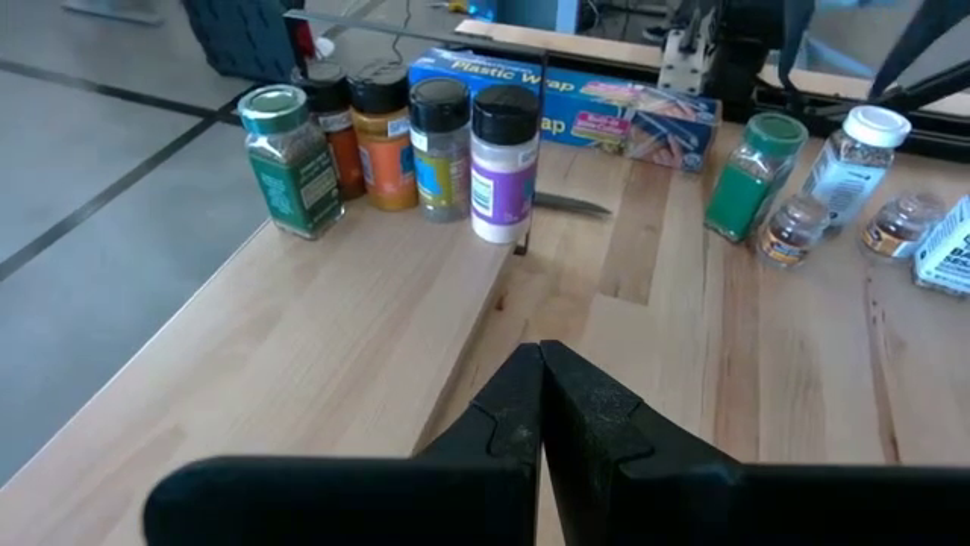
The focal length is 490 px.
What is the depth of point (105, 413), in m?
0.289
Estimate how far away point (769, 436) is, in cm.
32.7
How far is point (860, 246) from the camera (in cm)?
44.6
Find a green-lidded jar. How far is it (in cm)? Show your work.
Pixel: (294, 169)
Opposite edges: (269, 87), (314, 236)
Apparent size = sqrt((314 - 269)^2 + (236 - 87)^2) = 156 px
Real size ≈ 11.0 cm
Depth = focal length * real size / apparent size = 490 * 11.0 / 156 = 34.6 cm
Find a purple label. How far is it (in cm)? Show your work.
Pixel: (503, 190)
Opposite edges: (472, 193), (532, 193)
Apparent size = 532 - 472 = 60 px
Real size ≈ 4.4 cm
Depth = focal length * real size / apparent size = 490 * 4.4 / 60 = 35.9 cm
